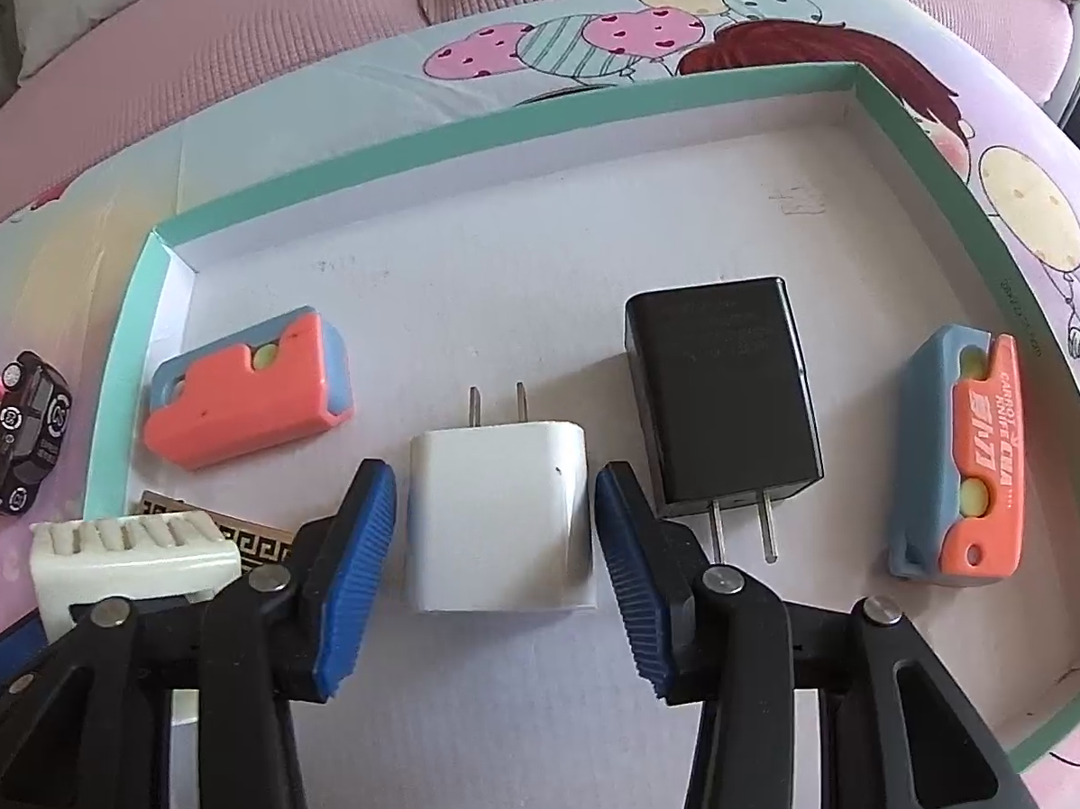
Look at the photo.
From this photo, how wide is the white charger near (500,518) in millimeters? ~39mm
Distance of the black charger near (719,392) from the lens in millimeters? ~114mm
